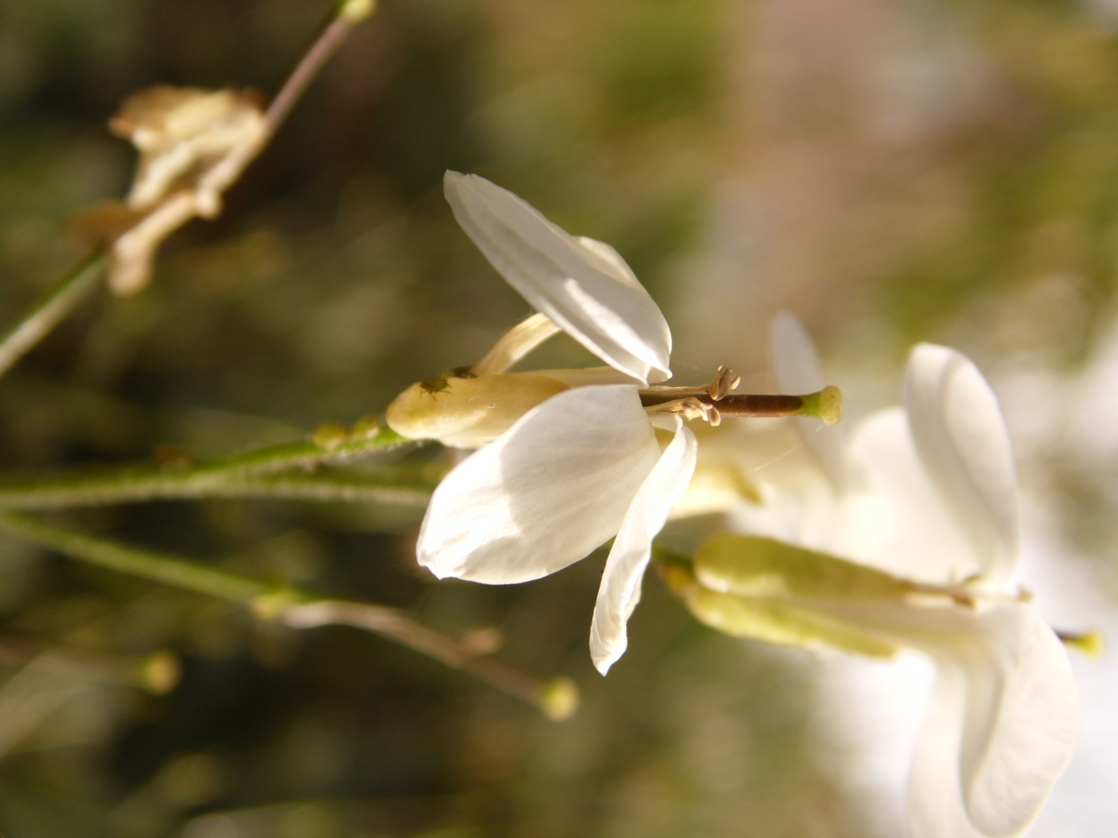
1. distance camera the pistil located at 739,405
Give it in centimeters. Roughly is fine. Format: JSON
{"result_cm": 3}
